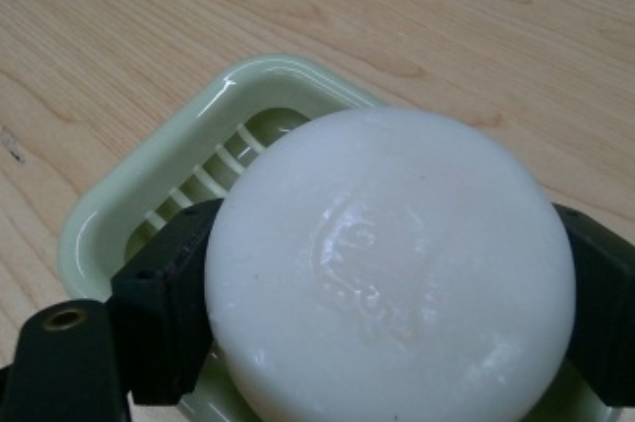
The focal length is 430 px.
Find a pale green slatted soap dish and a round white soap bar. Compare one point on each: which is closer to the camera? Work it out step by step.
Pale green slatted soap dish: at (274, 91), depth ≈ 11.9 cm
Round white soap bar: at (390, 271), depth ≈ 6.5 cm
Depths: 6.5 < 11.9
Answer: round white soap bar
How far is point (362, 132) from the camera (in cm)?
7.5
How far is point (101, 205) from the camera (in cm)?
10.3
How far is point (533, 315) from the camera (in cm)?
6.4
